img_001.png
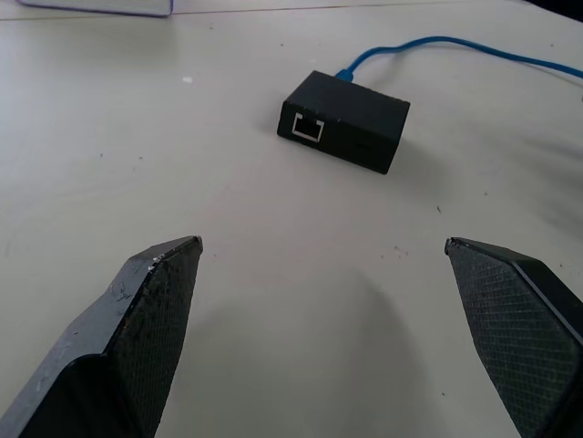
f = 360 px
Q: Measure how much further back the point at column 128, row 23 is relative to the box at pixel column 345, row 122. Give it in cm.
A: 6.8
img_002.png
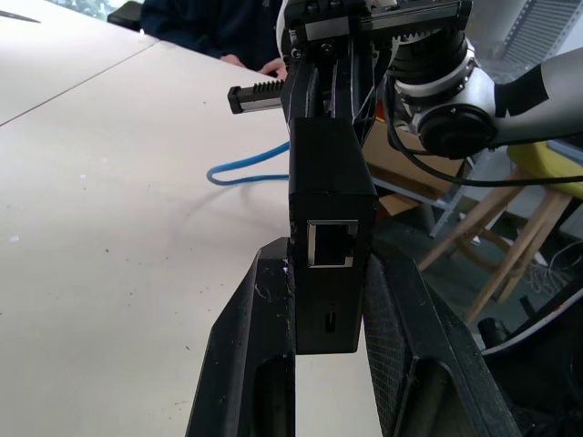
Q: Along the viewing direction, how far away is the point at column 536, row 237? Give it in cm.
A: 111.2
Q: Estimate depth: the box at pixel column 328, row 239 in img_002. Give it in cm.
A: 8.4
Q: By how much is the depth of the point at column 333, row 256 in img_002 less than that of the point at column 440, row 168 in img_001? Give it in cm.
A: 10.5
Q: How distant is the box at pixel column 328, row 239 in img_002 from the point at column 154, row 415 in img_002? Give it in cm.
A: 14.9
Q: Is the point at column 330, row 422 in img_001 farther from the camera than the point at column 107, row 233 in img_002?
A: no
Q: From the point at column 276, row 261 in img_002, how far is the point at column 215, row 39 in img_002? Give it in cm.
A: 94.6
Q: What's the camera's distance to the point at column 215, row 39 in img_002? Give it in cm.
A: 88.5
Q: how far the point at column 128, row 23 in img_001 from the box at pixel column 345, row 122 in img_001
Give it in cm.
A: 17.5
